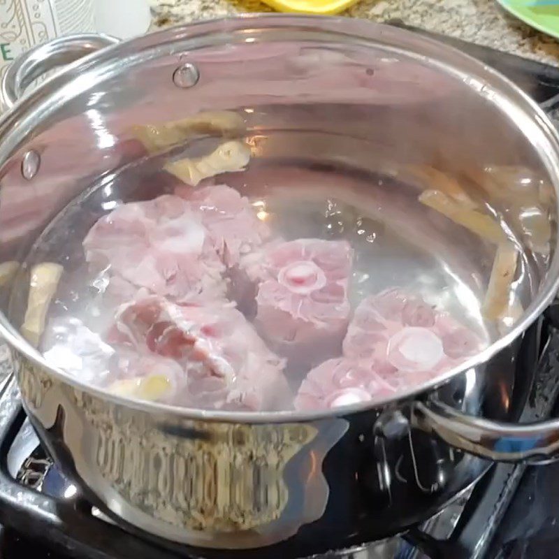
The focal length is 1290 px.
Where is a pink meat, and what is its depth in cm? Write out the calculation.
Position in the image: (388, 352)
Endpoints: (296, 397), (455, 321)
Size in the image = sqrt((455 - 296)^2 + (397 - 321)^2) = 176 px
Real size ≈ 7.5 cm
Distance = focal length * real size / size in the image = 1290 * 7.5 / 176 = 55.0 cm
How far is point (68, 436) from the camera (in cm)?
48.1
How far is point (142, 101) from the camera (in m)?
0.632
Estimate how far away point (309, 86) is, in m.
0.646
